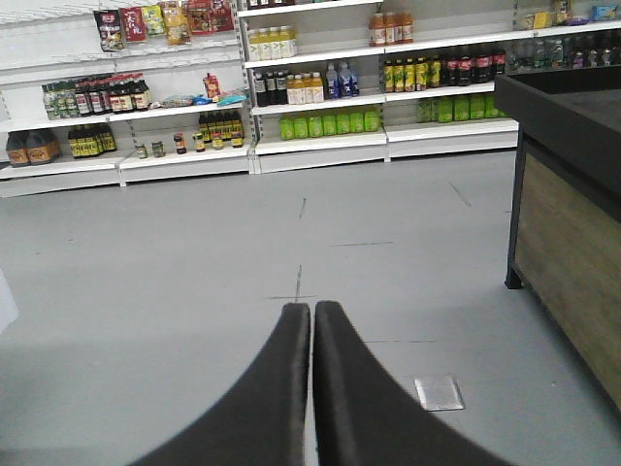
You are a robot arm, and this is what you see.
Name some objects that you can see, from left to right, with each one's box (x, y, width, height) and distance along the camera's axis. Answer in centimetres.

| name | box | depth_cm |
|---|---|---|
| snack bag | [93, 10, 31, 42] | 323.4 |
| snack bag | [119, 7, 28, 36] | 328.3 |
| snack bag | [142, 5, 24, 32] | 326.4 |
| snack bag | [163, 7, 28, 39] | 328.6 |
| white store shelf | [245, 47, 139, 22] | 311.9 |
| white store shelf | [252, 89, 133, 27] | 321.2 |
| white store shelf | [255, 130, 132, 25] | 338.1 |
| pale yellow bottle | [259, 28, 13, 32] | 307.4 |
| pale yellow bottle | [269, 27, 13, 32] | 305.8 |
| green bottle | [279, 116, 16, 25] | 336.3 |
| green bottle | [294, 115, 15, 24] | 334.6 |
| pale yellow bottle | [311, 72, 13, 31] | 312.8 |
| green bottle | [322, 113, 15, 23] | 334.4 |
| white store shelf | [385, 82, 110, 20] | 313.5 |
| white store shelf | [385, 118, 133, 25] | 329.3 |
| green bottle | [437, 96, 16, 27] | 331.7 |
| green bottle | [454, 95, 16, 26] | 330.4 |
| green bottle | [470, 94, 15, 25] | 329.5 |
| black and wooden counter | [496, 66, 125, 342] | 129.6 |

